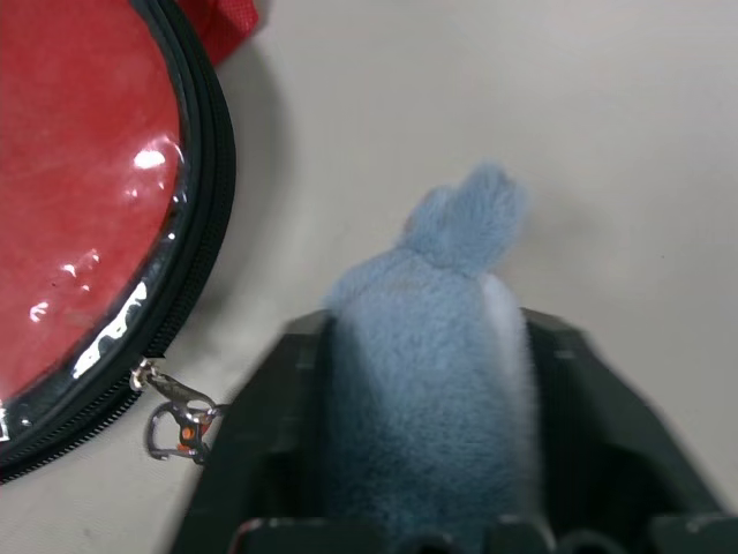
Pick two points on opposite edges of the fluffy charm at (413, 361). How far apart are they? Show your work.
Real size ≈ 3.7 cm
Endpoints: (334, 364), (529, 357)
Size in the image = √((529 - 334)² + (364 - 357)²) = 195 px
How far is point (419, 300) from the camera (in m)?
0.087
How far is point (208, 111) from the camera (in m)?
0.139
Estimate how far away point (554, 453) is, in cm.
7.5
